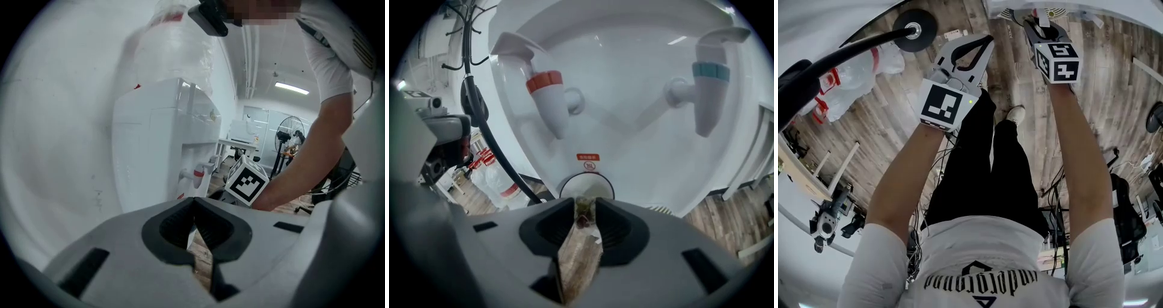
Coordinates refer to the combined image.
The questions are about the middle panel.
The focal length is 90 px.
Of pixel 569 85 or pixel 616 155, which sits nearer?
pixel 569 85

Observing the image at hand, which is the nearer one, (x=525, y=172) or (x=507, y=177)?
(x=507, y=177)

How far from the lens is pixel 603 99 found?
0.09 metres

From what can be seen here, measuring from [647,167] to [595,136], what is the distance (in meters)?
0.09

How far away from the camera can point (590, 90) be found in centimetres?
8.5

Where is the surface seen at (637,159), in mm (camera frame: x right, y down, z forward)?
(73, 9, 113)

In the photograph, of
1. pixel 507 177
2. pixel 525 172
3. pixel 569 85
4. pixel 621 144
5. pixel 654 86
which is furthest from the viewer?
pixel 525 172

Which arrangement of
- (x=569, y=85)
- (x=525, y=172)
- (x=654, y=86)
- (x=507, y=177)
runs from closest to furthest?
1. (x=654, y=86)
2. (x=569, y=85)
3. (x=507, y=177)
4. (x=525, y=172)

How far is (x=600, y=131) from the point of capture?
10.7 centimetres

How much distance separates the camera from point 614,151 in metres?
0.12

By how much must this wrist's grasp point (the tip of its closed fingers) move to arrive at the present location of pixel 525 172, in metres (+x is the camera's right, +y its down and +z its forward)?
(-0.555, 0.139, 0.677)

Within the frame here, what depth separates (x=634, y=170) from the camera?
0.12 metres

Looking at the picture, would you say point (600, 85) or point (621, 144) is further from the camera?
point (621, 144)

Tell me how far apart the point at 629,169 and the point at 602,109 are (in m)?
0.09

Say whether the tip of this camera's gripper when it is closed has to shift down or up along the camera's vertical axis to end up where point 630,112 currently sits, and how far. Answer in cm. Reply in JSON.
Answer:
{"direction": "up", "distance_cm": 9.5}

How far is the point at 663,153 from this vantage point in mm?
95

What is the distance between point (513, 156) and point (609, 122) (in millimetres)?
867

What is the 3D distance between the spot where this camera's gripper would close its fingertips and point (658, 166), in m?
0.12

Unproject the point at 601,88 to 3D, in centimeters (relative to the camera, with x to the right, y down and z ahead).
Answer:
(1.9, -6.6, 8.0)

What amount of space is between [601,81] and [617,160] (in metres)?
0.10

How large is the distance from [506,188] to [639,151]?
889mm

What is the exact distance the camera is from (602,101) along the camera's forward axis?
8.8cm

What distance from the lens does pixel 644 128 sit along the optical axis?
8.8 cm

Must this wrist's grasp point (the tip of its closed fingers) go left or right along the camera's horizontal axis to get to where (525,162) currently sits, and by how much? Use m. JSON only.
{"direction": "left", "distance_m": 0.474}

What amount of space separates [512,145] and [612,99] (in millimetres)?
783

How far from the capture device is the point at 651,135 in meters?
0.09

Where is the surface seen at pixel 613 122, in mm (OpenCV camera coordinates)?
(34, -34, 96)
